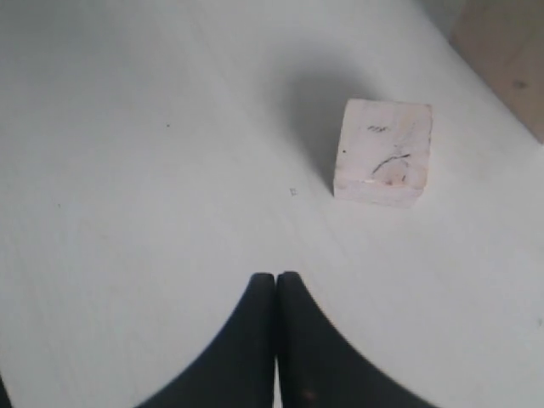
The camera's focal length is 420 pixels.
Out of pixel 105,367 and pixel 290,276, which one is the farther away?
A. pixel 290,276
B. pixel 105,367
B. pixel 105,367
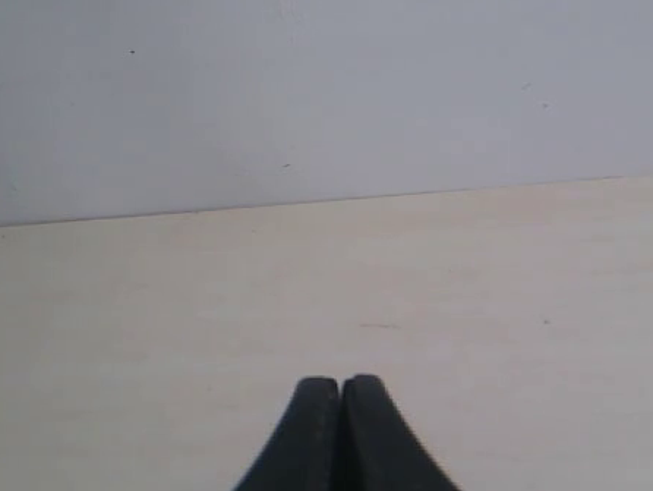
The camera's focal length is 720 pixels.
Out of pixel 574,475 and pixel 256,188, which one is the farther away?
A. pixel 256,188
B. pixel 574,475
A. pixel 256,188
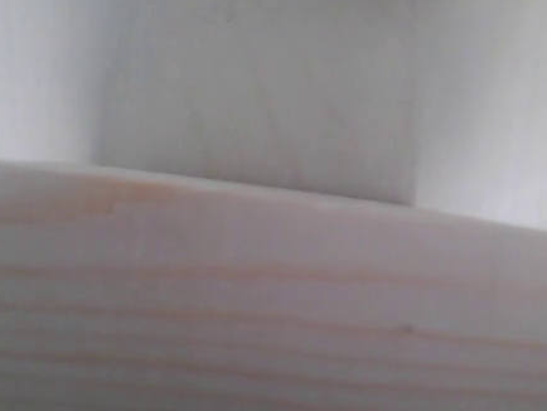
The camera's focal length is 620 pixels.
Out of pixel 96,0 and pixel 448,279, which one is the farther away?
A. pixel 96,0
B. pixel 448,279
A. pixel 96,0
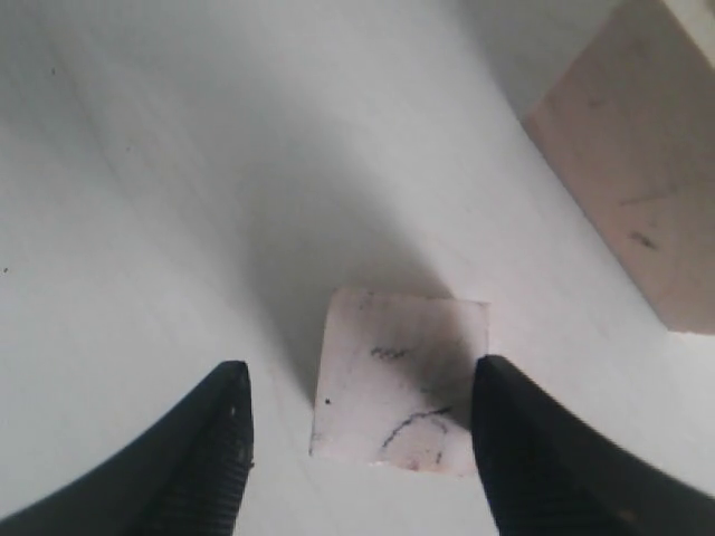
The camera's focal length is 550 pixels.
Out of pixel 139,520 and pixel 28,172, which one is the farther away?
A. pixel 139,520
B. pixel 28,172
B. pixel 28,172
